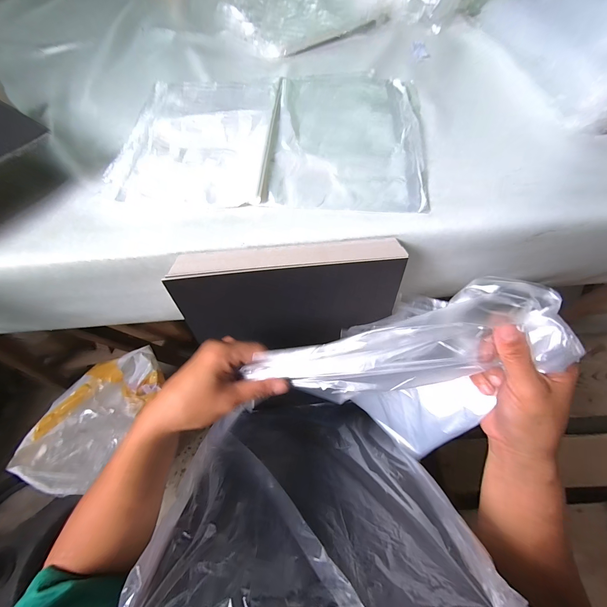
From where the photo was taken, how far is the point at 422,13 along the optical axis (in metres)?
0.584

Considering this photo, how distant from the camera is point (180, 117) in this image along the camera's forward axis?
16.75 inches

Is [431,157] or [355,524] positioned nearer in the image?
[355,524]

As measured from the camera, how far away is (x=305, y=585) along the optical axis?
7.69 inches

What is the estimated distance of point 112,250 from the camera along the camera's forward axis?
1.015 ft

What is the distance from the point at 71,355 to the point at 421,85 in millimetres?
1284

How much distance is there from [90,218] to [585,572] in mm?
1214

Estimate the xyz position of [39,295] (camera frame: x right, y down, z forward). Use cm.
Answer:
(-34.8, -1.1, 35.1)

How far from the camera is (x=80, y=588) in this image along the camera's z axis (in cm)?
22.1

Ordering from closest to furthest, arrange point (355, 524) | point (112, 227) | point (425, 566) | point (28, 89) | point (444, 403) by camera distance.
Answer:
point (425, 566) → point (355, 524) → point (444, 403) → point (112, 227) → point (28, 89)

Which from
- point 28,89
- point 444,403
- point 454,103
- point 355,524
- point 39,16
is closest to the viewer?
point 355,524

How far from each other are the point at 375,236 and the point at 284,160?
0.169m

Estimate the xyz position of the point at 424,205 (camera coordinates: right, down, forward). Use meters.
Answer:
(0.143, -0.116, 0.315)

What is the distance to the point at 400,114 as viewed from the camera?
0.409m

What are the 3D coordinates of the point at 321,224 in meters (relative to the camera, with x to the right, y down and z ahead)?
(0.022, -0.094, 0.317)

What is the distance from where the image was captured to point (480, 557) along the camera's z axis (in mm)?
201

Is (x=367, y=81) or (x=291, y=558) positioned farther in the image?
(x=367, y=81)

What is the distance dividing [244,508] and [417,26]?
35.89 inches

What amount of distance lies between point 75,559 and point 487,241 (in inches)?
21.36

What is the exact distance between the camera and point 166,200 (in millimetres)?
336

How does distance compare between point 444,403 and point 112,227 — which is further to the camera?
point 112,227

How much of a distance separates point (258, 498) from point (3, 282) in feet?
1.273

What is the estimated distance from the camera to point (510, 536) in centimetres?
23.6
